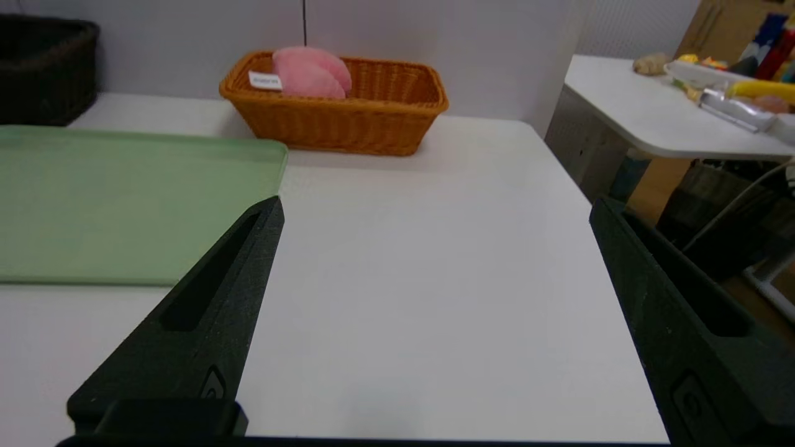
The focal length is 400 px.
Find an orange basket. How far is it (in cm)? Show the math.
Pixel: (376, 123)
Opposite edges: (221, 96), (441, 111)
Size in the image = √((441 - 221)² + (111 - 96)²) = 221 px
True size ≈ 26.8 cm
Depth = focal length × true size / size in the image = 400 × 26.8 / 221 = 48.5 cm
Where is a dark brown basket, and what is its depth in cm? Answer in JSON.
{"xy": [56, 72], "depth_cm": 50.8}
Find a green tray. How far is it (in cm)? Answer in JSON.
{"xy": [122, 202], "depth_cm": 42.4}
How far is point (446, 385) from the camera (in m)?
0.301
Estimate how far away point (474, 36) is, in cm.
63.8
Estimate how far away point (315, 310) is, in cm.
34.3
